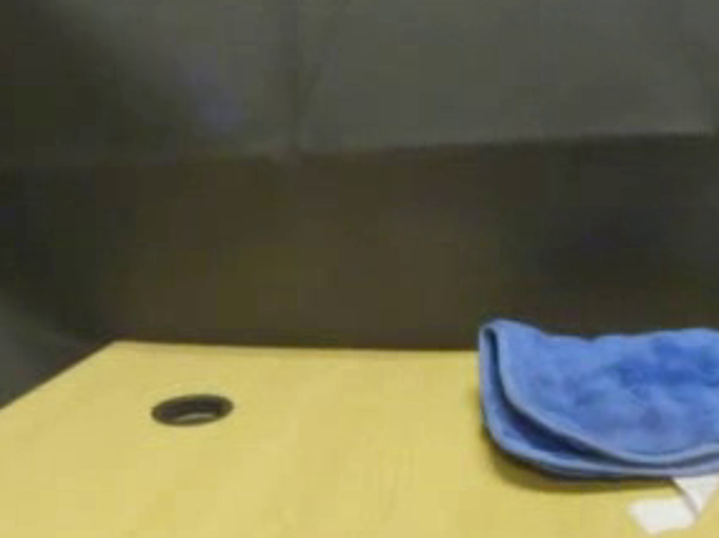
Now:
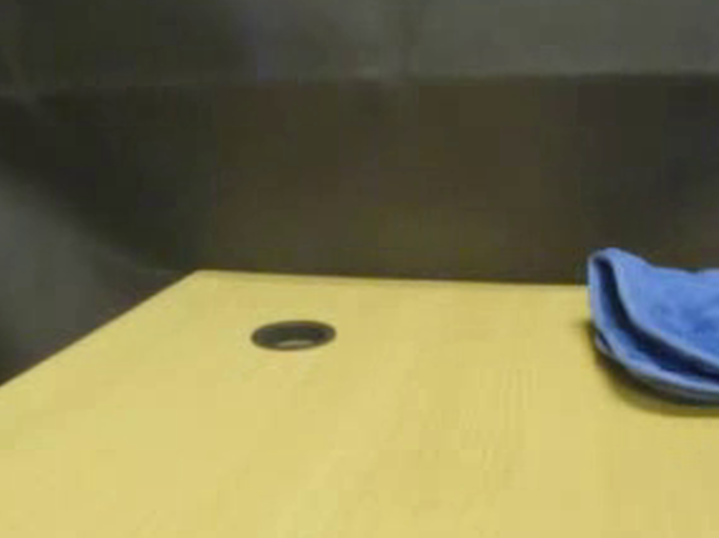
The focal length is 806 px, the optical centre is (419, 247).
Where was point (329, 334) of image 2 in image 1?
[226, 408]
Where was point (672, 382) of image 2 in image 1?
[542, 459]
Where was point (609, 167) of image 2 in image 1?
[505, 232]
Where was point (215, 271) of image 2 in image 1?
[131, 342]
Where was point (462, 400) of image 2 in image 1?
[340, 476]
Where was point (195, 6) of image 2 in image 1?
[96, 82]
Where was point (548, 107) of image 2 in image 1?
[440, 173]
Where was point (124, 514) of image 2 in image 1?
out of view
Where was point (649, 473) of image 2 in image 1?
out of view
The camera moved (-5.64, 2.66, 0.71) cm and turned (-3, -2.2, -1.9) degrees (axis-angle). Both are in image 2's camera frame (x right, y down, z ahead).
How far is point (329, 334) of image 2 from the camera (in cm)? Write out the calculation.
In image 1: (226, 408)
Lens distortion: too large to triangulate
Depth ~ 56.1 cm
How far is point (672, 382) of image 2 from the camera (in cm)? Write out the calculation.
In image 1: (542, 459)
Lens distortion: too large to triangulate
Depth ~ 41.3 cm
